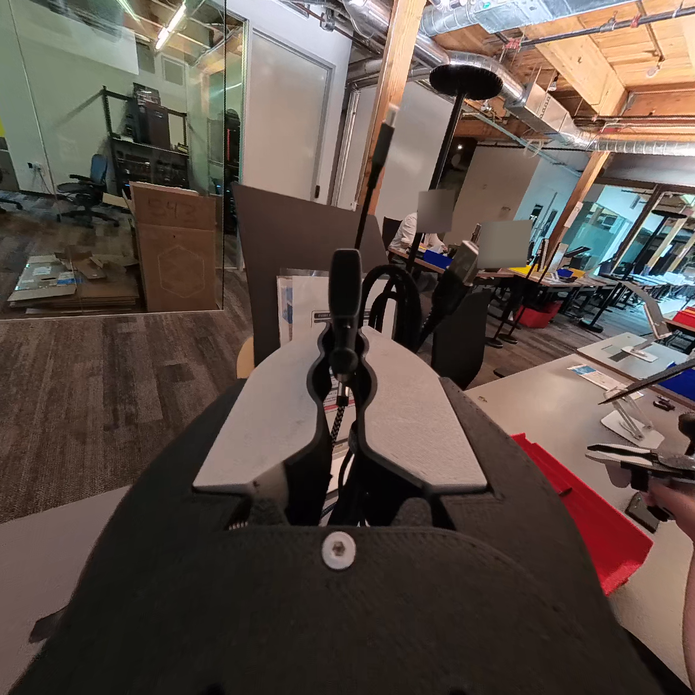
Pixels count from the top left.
The estimated depth of the spot at pixel (514,34) from the camera is 3.02 m.
Checking the spot at pixel (206,309) against the spot at pixel (95,446), the farther from the camera turns out to be the spot at pixel (206,309).
The spot at pixel (691,154) lies at a distance from the spot at pixel (514,34) of about 3.28 m.
In this image, the spot at pixel (691,154) is behind the spot at pixel (66,315) by roughly 1.89 m.
Of the two, the spot at pixel (350,645) and the spot at pixel (298,34), the farther is the spot at pixel (298,34).
